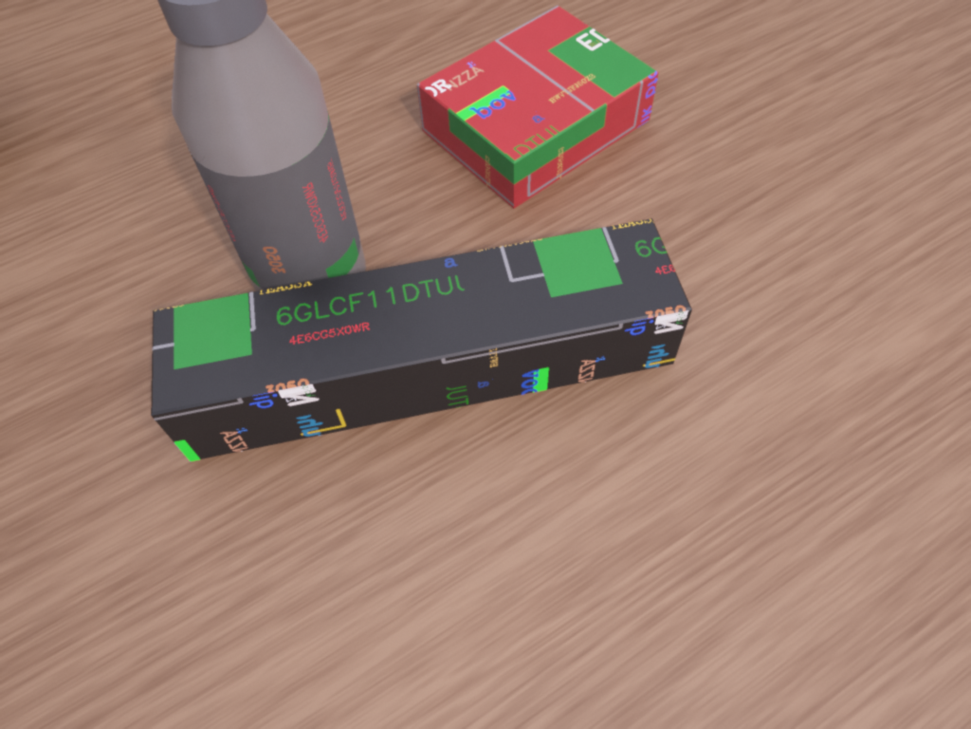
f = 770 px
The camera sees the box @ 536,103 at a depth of 34.9 centimetres.
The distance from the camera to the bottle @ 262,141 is 24.7 centimetres.
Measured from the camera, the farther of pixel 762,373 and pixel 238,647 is pixel 762,373.
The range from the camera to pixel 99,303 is 33.4 centimetres.
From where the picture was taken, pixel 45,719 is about 24.7 centimetres away.
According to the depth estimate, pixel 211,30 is 22.2 centimetres from the camera.
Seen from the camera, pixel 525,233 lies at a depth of 34.8 centimetres.
